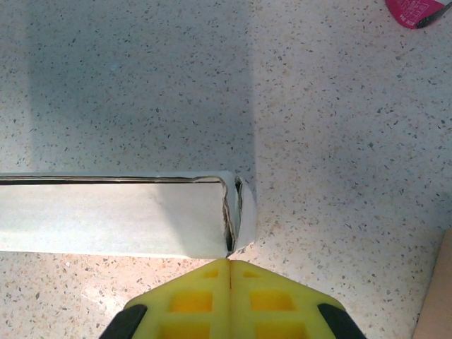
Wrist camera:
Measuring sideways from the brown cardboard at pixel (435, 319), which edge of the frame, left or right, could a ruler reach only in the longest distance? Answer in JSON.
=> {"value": "left"}
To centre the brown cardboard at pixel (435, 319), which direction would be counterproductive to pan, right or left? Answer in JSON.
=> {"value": "left"}
